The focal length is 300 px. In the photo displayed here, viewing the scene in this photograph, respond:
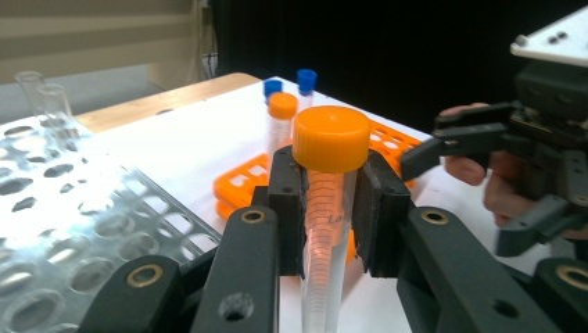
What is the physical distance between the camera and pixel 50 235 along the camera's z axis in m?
0.16

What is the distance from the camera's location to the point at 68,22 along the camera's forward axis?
4.079ft

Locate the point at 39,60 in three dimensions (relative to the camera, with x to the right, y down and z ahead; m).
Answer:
(-1.045, -0.437, 1.228)

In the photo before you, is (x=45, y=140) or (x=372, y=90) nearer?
(x=45, y=140)

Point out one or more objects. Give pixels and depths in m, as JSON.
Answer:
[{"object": "orange-capped centrifuge tube", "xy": [329, 208], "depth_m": 0.095}]

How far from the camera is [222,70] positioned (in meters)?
1.47

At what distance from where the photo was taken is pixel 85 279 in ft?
0.47

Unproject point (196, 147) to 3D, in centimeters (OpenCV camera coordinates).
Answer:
(-12.3, -2.4, 37.9)

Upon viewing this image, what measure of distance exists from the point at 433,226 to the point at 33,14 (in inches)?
63.35

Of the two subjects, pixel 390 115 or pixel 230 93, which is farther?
pixel 390 115

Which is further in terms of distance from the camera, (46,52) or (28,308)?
(46,52)

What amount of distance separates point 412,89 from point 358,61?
0.24 metres

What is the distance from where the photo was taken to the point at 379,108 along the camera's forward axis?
117.6 centimetres

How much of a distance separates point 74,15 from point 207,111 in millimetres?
1235

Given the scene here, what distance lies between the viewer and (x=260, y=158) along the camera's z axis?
29.1 centimetres

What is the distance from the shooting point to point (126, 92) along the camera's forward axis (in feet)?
6.52

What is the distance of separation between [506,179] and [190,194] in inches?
11.41

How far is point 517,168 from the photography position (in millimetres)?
240
